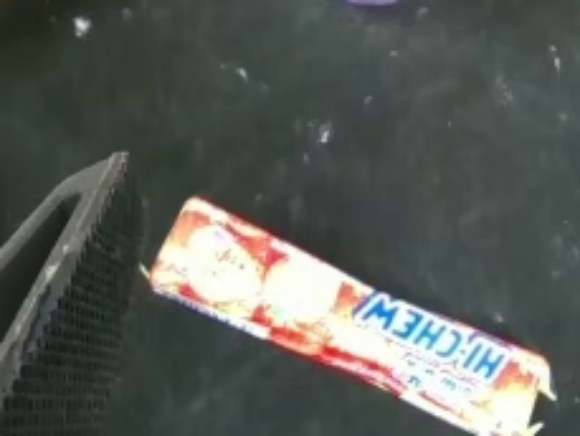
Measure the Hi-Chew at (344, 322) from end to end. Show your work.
Real span ≈ 12.6 cm
Opposite edges: (166, 239), (536, 411)
Span in pixels = √((536 − 166)² + (411 − 239)²) = 408 px
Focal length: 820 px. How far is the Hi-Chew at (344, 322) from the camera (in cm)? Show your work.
Depth = focal length × real span ÷ span in pixels = 820 × 12.6 ÷ 408 = 25.3 cm
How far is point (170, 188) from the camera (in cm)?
26.7
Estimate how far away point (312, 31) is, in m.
0.299
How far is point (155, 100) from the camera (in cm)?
27.6
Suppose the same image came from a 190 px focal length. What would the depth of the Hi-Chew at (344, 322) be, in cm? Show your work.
Depth = focal length × real span ÷ span in pixels = 190 × 12.6 ÷ 408 = 5.9 cm
